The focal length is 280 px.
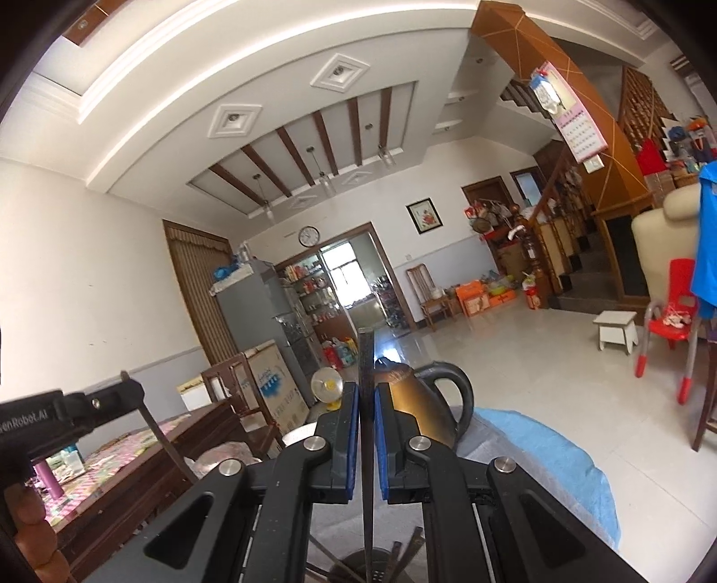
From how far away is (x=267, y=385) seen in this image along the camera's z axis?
2140 mm

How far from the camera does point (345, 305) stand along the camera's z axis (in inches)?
197.08

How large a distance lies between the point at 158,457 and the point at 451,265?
15.781ft

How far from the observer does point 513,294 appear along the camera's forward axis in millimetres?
3793

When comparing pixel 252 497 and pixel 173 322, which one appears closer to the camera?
pixel 252 497

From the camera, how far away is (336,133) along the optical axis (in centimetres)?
277.7

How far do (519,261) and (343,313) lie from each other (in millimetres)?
3184

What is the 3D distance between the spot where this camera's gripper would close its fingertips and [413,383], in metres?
0.359

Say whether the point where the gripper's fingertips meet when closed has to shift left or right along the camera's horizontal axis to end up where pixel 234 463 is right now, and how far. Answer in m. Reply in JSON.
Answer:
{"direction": "left", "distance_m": 0.039}

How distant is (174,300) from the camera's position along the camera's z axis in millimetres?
2211

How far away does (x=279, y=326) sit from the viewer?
2.952 metres

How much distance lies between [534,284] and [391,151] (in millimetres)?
2861

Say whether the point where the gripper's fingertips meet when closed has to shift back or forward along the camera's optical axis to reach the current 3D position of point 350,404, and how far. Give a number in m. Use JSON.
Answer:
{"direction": "back", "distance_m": 0.027}

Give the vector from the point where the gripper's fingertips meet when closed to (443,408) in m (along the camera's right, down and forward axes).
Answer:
(0.147, 0.133, 0.345)

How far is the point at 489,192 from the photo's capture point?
14.745ft

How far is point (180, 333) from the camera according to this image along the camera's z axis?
2150mm

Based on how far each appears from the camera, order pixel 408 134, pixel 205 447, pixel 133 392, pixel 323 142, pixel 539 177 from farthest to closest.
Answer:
1. pixel 539 177
2. pixel 408 134
3. pixel 323 142
4. pixel 205 447
5. pixel 133 392

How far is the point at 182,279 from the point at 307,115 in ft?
6.983

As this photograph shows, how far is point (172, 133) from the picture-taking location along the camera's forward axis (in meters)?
1.421

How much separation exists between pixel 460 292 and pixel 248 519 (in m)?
4.384

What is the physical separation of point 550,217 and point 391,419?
335.8cm

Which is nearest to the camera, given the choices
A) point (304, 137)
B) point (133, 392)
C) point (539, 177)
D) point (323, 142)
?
point (133, 392)

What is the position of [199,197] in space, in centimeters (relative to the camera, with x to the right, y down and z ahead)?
(-189.9, -137.7, 257.9)

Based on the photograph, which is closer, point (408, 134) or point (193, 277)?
point (193, 277)

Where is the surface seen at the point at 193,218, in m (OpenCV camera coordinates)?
(-2.191, -1.271, 2.930)

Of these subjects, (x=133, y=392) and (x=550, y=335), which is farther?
(x=550, y=335)

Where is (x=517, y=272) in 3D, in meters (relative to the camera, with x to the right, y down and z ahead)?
(2.662, -0.760, 4.170)
